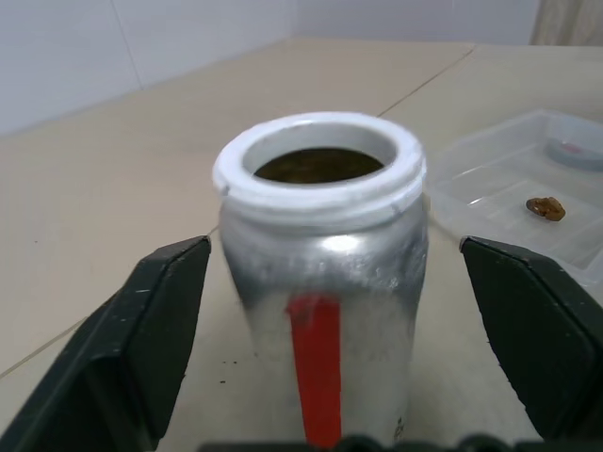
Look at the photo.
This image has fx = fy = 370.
Of the spot at pixel (x=480, y=165) and the spot at pixel (x=413, y=94), the one with the larger depth is the spot at pixel (x=413, y=94).
Comparing how far the spot at pixel (x=353, y=412) and the spot at pixel (x=379, y=235) are from the camera, the farther is the spot at pixel (x=353, y=412).
The direct distance between the spot at pixel (x=379, y=235) and the spot at pixel (x=376, y=381) works out to 0.040 m.
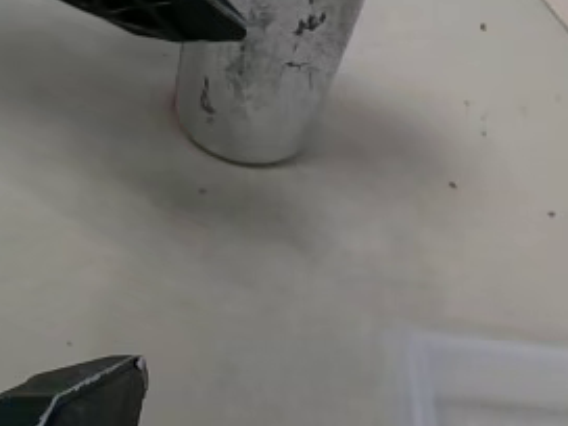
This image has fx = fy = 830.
Of the spot at pixel (x=556, y=42) and the spot at pixel (x=44, y=268), the one with the larger depth is the spot at pixel (x=556, y=42).
The direct distance between the spot at pixel (x=351, y=301) and the spot at pixel (x=556, y=42) works out to 0.204 m.
